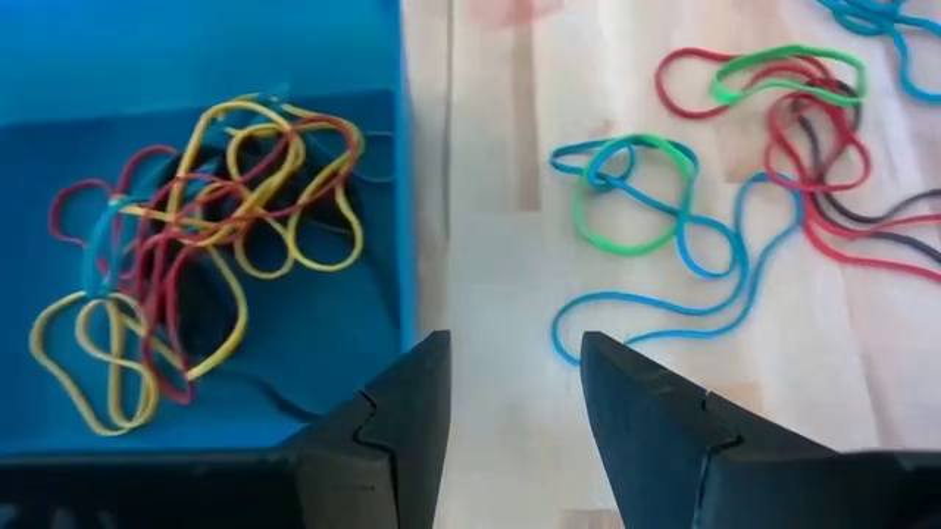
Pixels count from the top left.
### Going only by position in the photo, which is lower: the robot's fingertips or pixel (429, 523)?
Pixel (429, 523).

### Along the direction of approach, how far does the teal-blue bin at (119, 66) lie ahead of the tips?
Around 142mm.

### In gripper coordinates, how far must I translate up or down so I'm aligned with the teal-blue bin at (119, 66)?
69mm up.

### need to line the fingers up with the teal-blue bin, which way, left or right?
Left.

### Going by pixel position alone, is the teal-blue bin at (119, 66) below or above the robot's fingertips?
Above.

